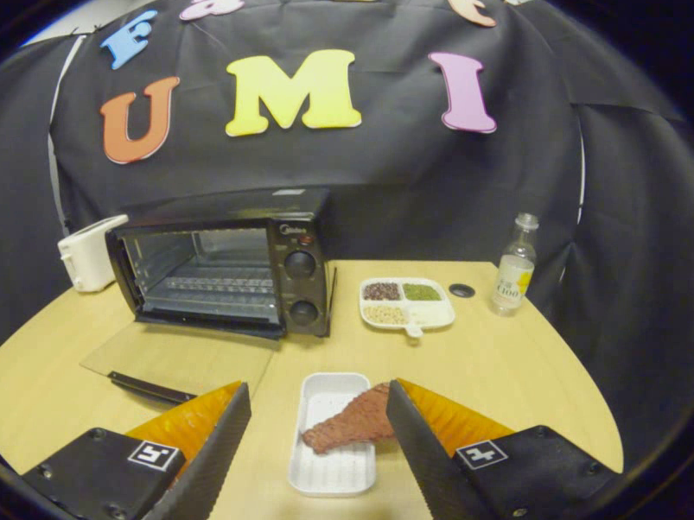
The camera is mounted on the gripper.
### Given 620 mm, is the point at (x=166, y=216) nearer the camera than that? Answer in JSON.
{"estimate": true}

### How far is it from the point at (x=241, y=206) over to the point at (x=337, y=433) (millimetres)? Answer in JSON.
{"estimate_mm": 357}

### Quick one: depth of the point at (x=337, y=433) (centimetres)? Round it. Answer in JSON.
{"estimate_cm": 22}

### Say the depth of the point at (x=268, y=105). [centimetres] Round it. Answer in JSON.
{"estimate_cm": 61}

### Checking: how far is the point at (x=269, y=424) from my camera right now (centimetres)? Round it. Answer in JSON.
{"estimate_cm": 25}

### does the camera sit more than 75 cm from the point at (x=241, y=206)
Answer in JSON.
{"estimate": false}

